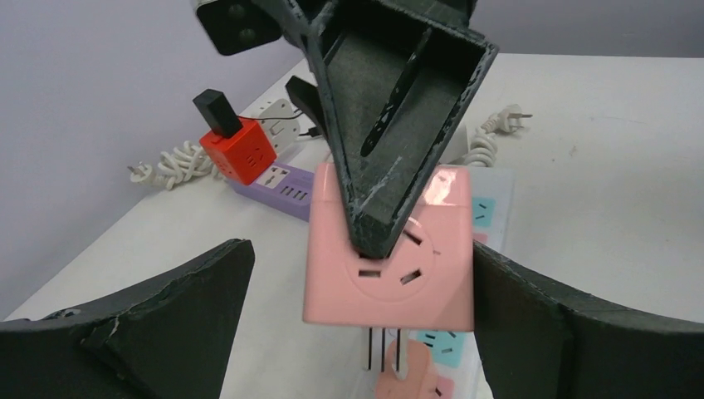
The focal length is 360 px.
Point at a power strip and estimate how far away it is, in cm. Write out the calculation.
Location: (282, 189)
Endpoints: (266, 205), (283, 163)
Size in the image = sqrt((283 - 266)^2 + (205 - 163)^2) = 45 px
Actual size: about 5.5 cm
Distance = focal length * actual size / size in the image = 360 * 5.5 / 45 = 44.0 cm
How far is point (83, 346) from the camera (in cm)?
6.1
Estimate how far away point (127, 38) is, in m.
0.500
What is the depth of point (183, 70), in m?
0.564
